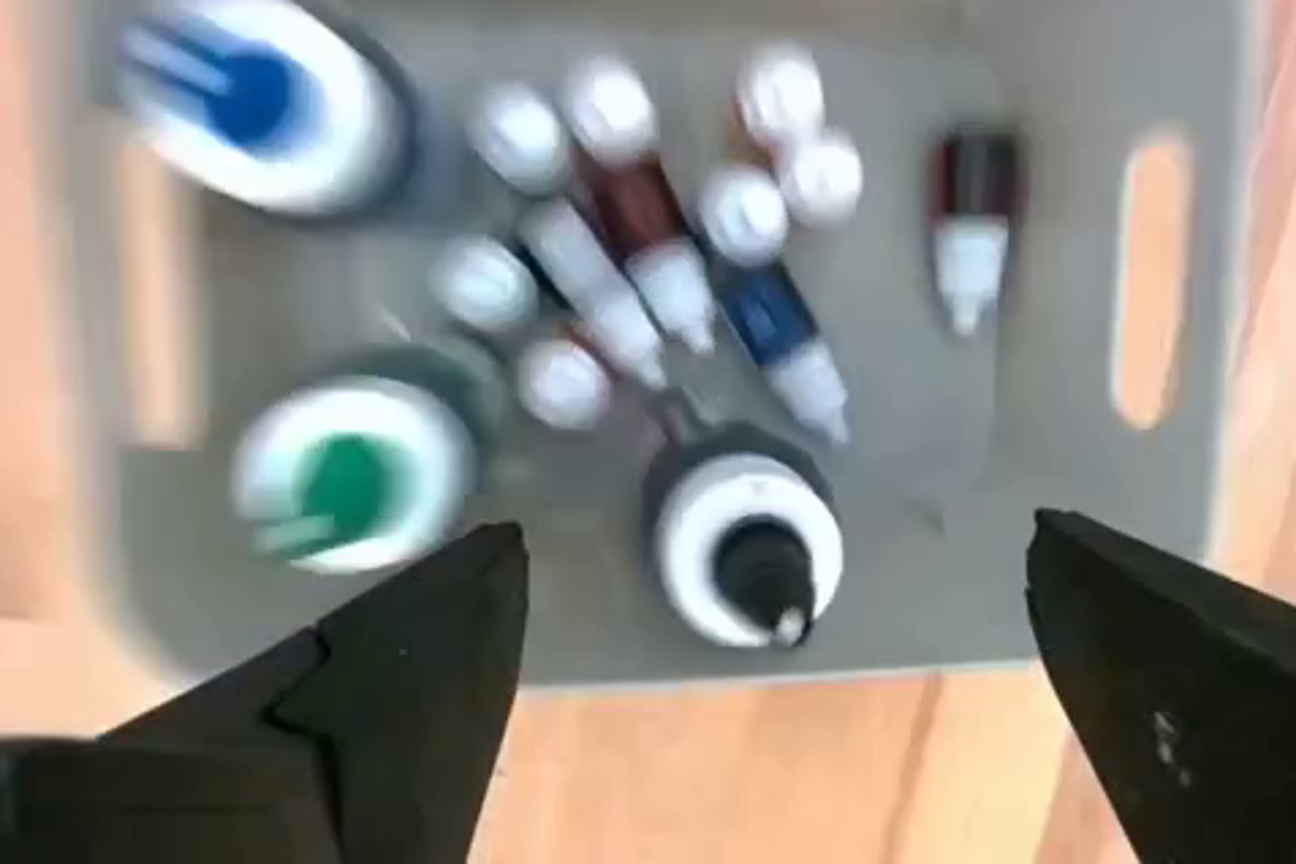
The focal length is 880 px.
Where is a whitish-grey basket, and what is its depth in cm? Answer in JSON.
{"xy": [1050, 441], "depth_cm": 22.5}
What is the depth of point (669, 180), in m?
0.214
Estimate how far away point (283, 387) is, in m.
0.216
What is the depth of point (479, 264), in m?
0.199
